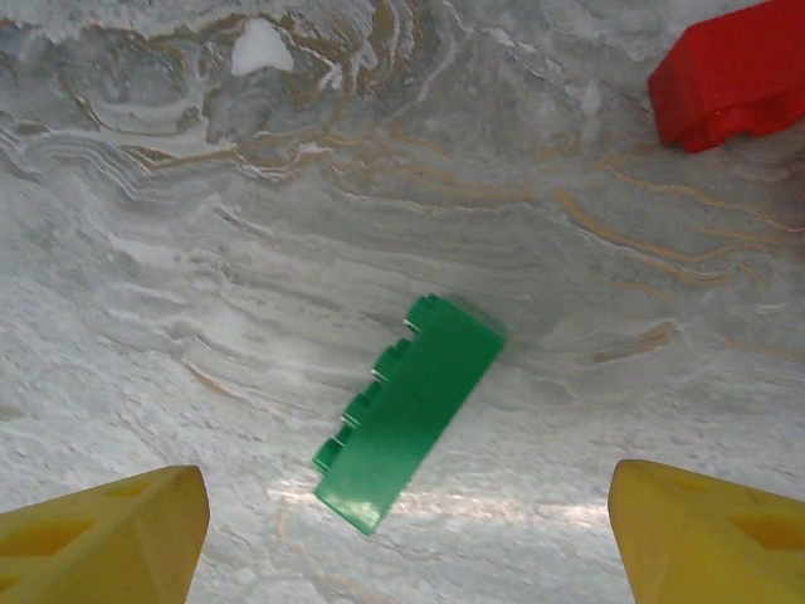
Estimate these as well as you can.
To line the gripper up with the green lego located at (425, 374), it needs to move 4 millimeters right.
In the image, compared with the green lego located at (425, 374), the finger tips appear lower.
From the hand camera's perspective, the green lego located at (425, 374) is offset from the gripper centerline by 4 millimeters up.
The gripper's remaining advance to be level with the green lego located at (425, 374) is 33 millimeters.
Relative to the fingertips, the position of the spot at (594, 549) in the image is lower.
